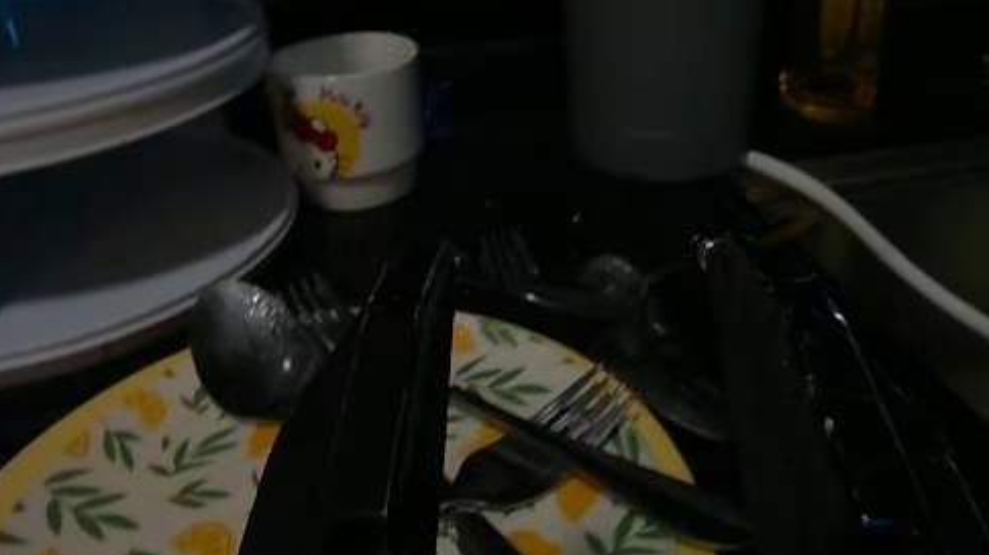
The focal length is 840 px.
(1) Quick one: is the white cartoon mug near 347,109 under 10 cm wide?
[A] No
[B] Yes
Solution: B
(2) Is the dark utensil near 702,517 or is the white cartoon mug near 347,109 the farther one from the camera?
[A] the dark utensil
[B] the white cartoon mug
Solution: B
